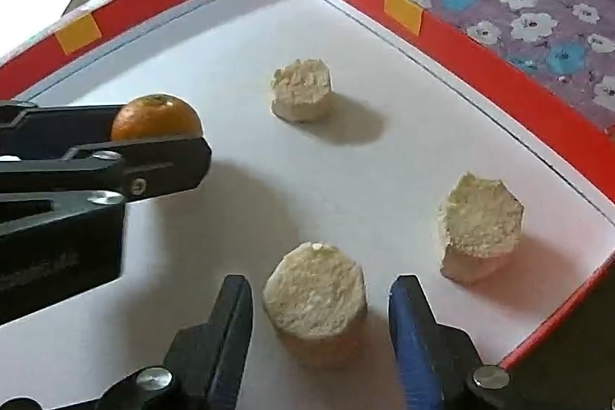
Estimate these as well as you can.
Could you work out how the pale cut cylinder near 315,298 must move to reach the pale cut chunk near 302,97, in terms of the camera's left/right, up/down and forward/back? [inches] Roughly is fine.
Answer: left: 0, up: 2, forward: 3
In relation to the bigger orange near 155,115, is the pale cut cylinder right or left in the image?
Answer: right
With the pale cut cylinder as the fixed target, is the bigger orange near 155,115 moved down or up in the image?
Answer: down
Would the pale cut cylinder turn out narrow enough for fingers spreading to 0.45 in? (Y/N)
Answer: N
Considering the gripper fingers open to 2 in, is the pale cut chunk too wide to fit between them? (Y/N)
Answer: N
